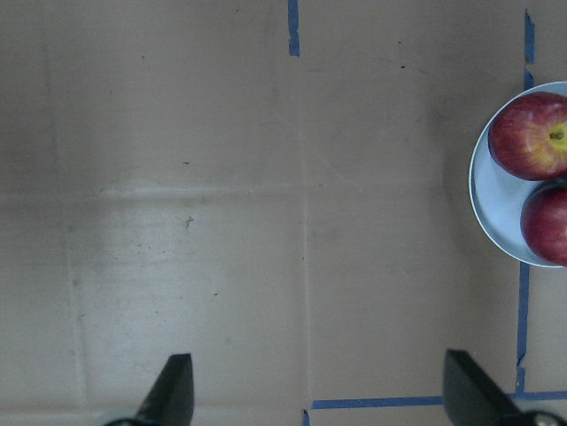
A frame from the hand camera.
* **the apple seen at column 528, row 130 lateral side:** right
* **the apple seen at column 528, row 130 camera range (millimetres):** 353
